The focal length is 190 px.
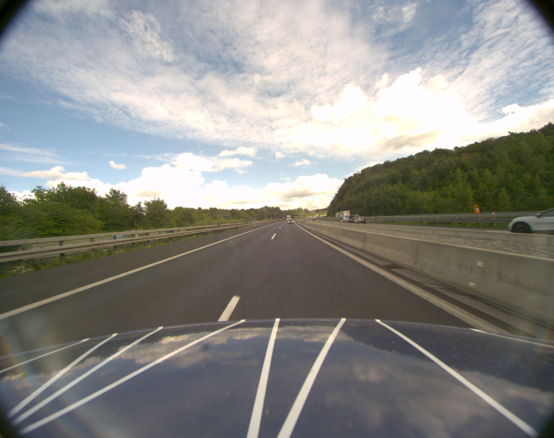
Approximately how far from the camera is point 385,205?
79.2 meters

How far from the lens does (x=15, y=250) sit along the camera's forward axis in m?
7.22

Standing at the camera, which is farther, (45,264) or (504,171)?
(504,171)

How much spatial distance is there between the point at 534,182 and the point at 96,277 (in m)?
92.7

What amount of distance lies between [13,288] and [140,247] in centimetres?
877

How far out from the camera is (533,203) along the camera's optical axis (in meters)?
50.9

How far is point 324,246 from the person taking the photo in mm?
11211

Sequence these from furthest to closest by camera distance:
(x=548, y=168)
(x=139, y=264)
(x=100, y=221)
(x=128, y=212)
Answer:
(x=548, y=168) > (x=128, y=212) > (x=100, y=221) > (x=139, y=264)

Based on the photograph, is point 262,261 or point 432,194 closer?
point 262,261

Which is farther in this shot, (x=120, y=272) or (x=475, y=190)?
(x=475, y=190)

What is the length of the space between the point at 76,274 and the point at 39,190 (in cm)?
4133

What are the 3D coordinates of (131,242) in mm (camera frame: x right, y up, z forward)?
(-9039, -1305, 11981)

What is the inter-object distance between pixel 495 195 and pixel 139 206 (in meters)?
96.5

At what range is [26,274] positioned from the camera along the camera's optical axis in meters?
6.92

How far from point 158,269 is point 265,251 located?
494 centimetres

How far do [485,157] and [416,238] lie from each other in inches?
3659

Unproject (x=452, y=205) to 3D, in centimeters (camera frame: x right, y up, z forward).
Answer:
(5151, 462, 5737)

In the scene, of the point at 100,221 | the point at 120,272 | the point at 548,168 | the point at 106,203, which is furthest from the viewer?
the point at 548,168

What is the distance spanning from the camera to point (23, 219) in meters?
23.3

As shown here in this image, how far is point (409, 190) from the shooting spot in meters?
76.5

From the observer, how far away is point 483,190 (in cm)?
5833

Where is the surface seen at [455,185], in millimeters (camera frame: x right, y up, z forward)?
(59251, 11946, 65109)

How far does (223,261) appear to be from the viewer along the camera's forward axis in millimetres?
8217
